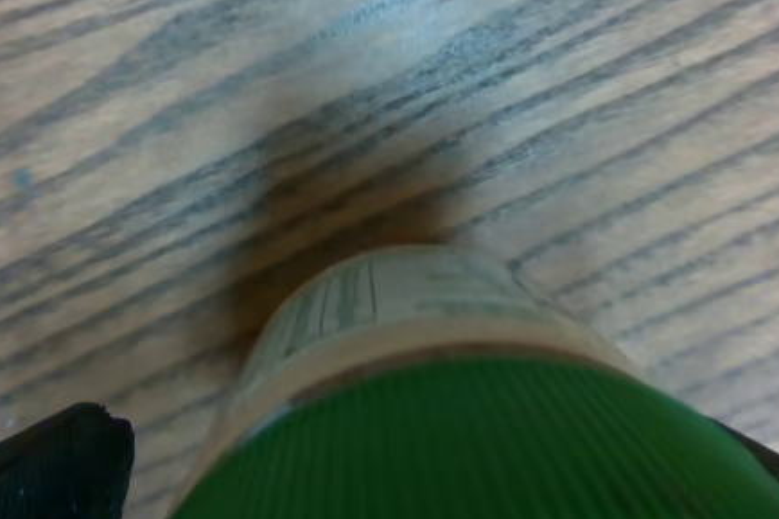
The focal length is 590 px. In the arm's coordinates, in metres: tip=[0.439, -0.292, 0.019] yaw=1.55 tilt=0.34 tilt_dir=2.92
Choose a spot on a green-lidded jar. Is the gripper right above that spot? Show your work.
Green-lidded jar: pixel (442, 428)
Where the gripper would land: (387, 390)
Gap right in the image ≈ 0.002 m
Gap up in the image ≈ 0.019 m (measured parallel to the ground, though from here the point appears below the landing spot)
Image right, in the arm's axes = (cos(yaw), sin(yaw)) = (cos(1.55), sin(1.55)) = (0.021, 1.000)
Image up, in the arm's axes = (-sin(yaw), cos(yaw)) = (-1.000, 0.021)
Move = gap right * image right + gap up * image up = 0.002 * (0.021, 1.000) + 0.019 * (-1.000, 0.021) = (-0.019, 0.002) m
New position = tip + move = (0.439, -0.292) + (-0.019, 0.002) = (0.420, -0.290) m
Distance to move = sqrt((-0.019)^2 + 0.002^2) = 0.019 m
Lined up (within 0.02 m)? 0.019 < 0.02, so yes
